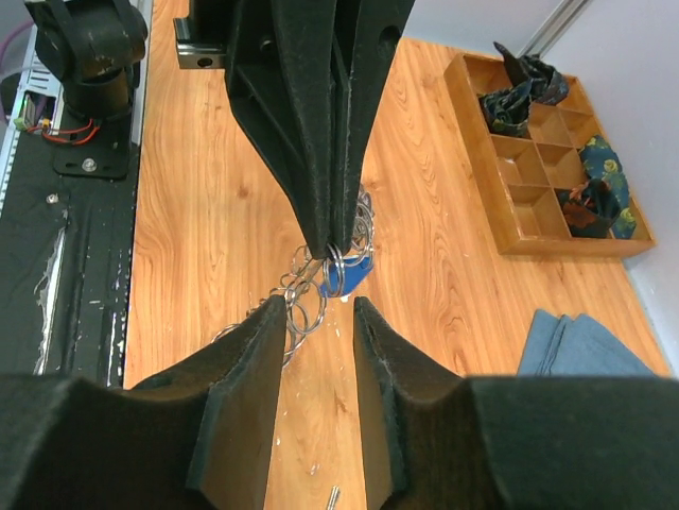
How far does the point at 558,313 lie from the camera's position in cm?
56.6

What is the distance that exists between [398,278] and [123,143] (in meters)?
0.356

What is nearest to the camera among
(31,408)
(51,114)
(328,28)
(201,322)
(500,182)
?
(31,408)

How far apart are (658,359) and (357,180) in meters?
0.658

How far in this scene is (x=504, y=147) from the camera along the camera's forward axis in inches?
24.92

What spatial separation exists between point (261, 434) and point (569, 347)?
525 mm

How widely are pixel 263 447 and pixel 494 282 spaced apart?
1.656 feet

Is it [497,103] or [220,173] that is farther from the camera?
[497,103]

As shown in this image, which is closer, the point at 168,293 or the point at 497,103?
the point at 168,293

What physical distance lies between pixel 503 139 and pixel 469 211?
0.128 meters

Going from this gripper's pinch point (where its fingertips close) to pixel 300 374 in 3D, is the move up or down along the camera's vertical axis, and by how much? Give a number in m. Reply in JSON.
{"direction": "down", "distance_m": 0.106}

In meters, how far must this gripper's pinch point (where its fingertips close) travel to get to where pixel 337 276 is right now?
0.024

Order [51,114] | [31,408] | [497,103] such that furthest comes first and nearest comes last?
[497,103], [51,114], [31,408]

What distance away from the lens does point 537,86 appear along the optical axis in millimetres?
658

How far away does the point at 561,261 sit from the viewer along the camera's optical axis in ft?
2.002

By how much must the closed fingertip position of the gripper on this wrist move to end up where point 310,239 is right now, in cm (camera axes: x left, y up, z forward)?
(0.4, 2.5, 1.7)

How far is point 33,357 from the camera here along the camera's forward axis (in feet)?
1.166

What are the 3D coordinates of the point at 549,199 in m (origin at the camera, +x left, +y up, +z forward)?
(-0.313, 0.078, 0.604)

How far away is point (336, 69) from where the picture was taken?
131 mm

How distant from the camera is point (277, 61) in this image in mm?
153

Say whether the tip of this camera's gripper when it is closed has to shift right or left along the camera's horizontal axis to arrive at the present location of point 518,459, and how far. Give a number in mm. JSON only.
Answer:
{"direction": "right", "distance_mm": 20}

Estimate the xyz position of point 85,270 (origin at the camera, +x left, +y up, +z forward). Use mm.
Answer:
(246, -18, 402)

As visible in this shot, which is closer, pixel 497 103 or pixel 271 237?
pixel 271 237

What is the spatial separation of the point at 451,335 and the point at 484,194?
9.07 inches

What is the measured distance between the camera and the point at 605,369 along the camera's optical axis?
52.3cm

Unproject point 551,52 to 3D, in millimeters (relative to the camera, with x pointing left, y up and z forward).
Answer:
(-437, 405, 831)

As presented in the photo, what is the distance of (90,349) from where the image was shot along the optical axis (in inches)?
14.72
